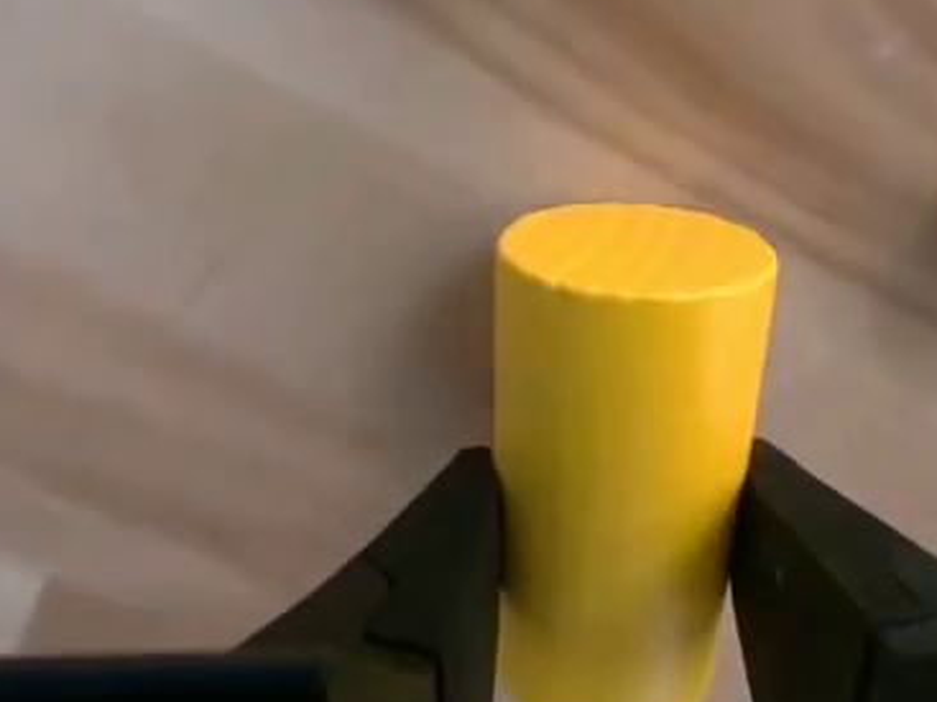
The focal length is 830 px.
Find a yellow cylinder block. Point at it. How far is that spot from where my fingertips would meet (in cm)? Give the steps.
Where the fingertips would meet: pixel (607, 482), depth ≈ 10.9 cm
Yellow cylinder block: pixel (631, 284), depth ≈ 8.0 cm
Forward = object depth - fingertip depth = 8.0 - 10.9 = -2.9 cm
Right of the fingertips ≈ 0.0 cm
Down from the fingertips ≈ -2.4 cm
Total distance = √(forward² + right² + down²) = √((-2.9)² + 0.0² + (-2.4)²) = 3.8 cm
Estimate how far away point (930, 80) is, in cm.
10.1
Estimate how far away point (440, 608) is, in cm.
6.6
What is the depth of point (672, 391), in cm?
8.2
